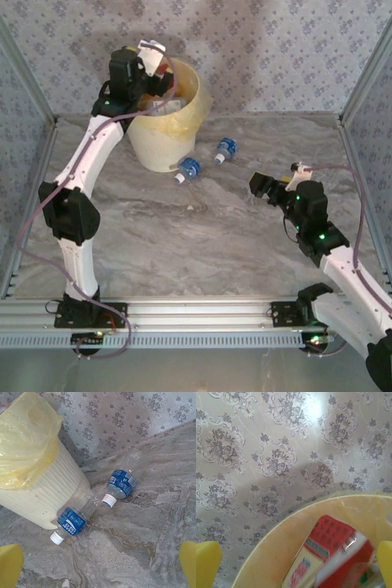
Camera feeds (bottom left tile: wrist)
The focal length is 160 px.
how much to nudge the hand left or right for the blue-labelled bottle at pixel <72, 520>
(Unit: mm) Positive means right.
-65

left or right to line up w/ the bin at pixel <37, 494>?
left

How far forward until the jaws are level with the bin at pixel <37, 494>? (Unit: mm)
262

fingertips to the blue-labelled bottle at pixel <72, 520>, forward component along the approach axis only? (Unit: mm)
248

